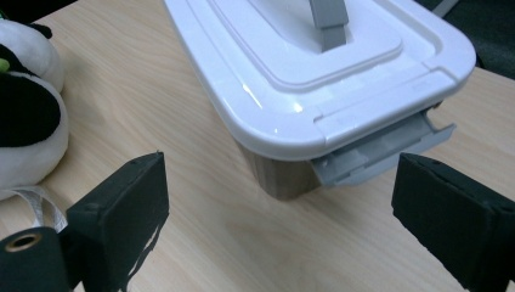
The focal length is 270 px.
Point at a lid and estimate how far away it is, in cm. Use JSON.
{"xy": [303, 97], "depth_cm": 15.7}
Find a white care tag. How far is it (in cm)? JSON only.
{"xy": [33, 192], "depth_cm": 26.1}
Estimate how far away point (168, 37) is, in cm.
41.1
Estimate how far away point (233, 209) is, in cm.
25.4
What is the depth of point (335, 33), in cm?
17.1
